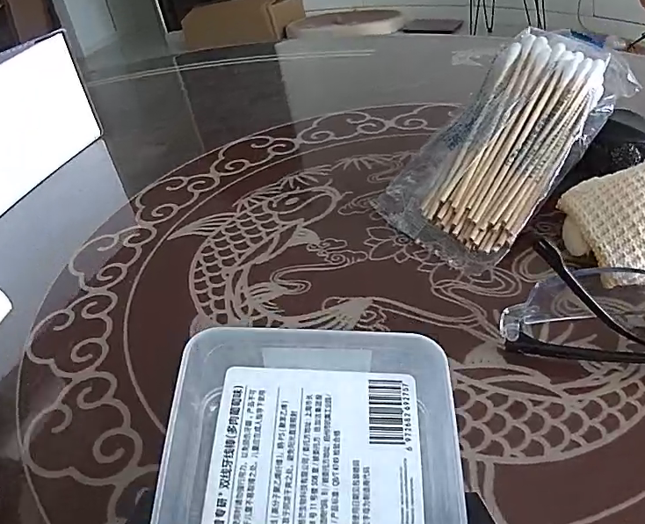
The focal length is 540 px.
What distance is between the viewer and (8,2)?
3247mm

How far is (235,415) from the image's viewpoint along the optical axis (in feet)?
0.309

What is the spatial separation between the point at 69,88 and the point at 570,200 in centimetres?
35.6

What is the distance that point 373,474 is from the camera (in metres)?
0.084

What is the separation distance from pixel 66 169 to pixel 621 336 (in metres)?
0.374

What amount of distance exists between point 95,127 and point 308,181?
227mm

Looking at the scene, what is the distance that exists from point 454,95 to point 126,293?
24.6 cm

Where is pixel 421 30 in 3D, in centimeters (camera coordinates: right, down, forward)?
(46.0, -110.5, 236.5)

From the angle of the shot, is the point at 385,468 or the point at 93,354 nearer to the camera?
the point at 385,468

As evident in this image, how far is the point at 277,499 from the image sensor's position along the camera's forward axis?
8.2 cm

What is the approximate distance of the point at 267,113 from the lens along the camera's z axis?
1.212 feet

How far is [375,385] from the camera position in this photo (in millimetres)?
96

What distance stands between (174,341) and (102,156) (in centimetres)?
23.7

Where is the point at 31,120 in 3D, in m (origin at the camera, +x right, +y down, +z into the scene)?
(-0.207, -0.111, 0.344)

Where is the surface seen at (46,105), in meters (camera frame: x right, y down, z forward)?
(-0.201, -0.124, 0.354)

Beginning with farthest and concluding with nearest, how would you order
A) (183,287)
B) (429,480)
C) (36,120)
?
(36,120), (183,287), (429,480)

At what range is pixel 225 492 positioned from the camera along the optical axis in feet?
0.277

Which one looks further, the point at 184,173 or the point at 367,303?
the point at 184,173

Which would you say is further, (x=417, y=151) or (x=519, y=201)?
(x=417, y=151)

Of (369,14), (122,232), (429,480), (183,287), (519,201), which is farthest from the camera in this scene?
(369,14)

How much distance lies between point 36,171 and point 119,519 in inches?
11.85

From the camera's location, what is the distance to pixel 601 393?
14.6cm

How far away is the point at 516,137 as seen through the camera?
0.195m
